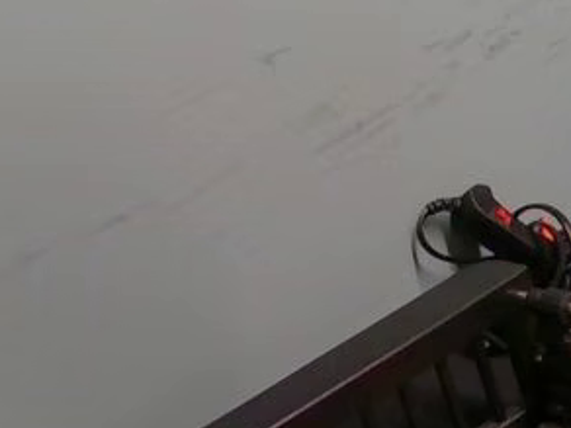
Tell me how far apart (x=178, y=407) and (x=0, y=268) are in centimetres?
14.1

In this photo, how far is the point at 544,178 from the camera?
1.907ft

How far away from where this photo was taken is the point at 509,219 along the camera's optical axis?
1.689ft

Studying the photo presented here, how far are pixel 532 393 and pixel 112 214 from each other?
24.8 centimetres

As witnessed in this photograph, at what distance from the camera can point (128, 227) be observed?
16.41 inches

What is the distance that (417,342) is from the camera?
16.21 inches

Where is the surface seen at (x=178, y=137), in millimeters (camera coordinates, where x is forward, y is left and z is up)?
(422, 59, 42)

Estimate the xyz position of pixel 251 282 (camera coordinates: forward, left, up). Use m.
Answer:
(0.468, 0.021, -0.041)

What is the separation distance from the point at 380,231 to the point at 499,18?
158mm

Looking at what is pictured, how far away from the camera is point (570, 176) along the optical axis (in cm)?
59.5

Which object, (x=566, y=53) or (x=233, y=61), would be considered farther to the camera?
(x=566, y=53)

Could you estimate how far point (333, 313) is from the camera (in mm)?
506

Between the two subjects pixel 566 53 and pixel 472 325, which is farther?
pixel 566 53

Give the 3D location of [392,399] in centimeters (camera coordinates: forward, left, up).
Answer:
(41.6, -5.4, -9.7)

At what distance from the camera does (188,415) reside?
0.463m

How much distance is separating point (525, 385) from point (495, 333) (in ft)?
0.112

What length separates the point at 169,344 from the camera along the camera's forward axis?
1.463ft

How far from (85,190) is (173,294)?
81 millimetres

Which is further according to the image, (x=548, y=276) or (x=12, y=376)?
(x=548, y=276)

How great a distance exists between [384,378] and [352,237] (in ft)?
0.389

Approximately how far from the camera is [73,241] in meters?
0.403
